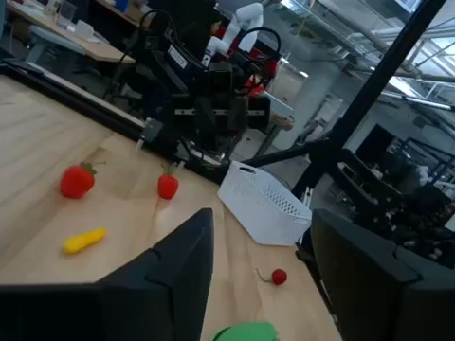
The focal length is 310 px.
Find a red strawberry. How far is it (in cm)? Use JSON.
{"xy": [77, 184], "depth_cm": 40.8}
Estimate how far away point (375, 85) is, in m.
0.708
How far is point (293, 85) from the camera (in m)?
4.761
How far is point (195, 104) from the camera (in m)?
0.585
